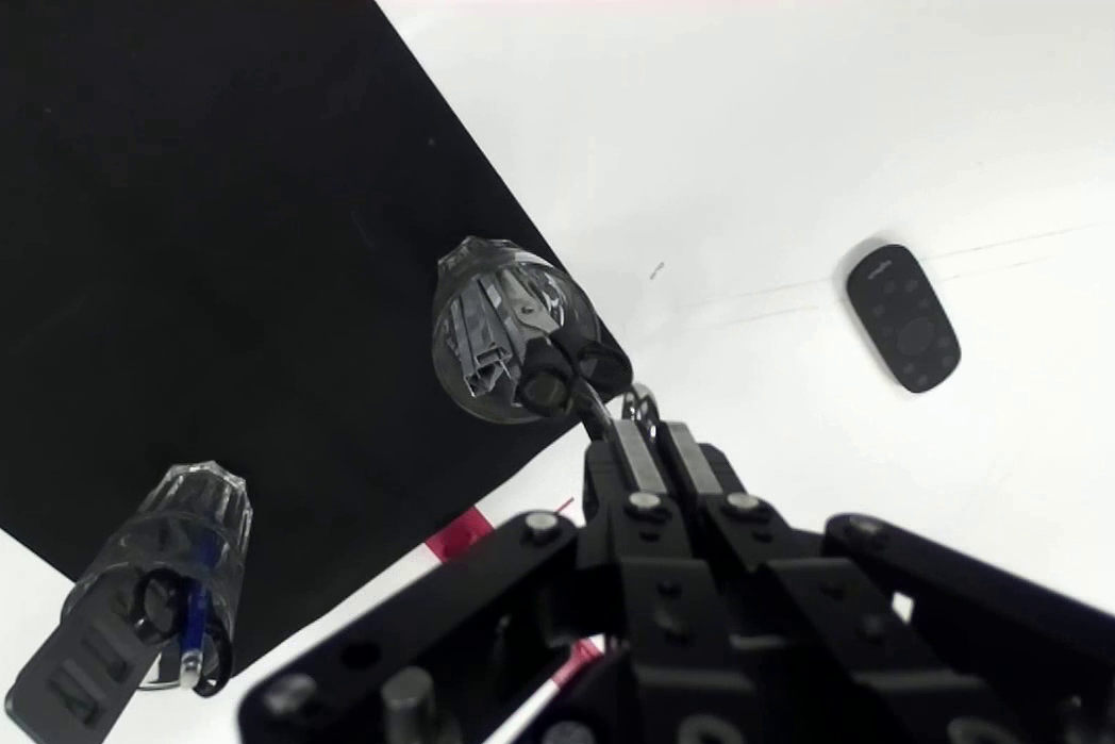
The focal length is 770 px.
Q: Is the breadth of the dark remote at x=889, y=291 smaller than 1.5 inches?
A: No.
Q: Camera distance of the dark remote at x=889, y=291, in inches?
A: Around 20.5 inches.
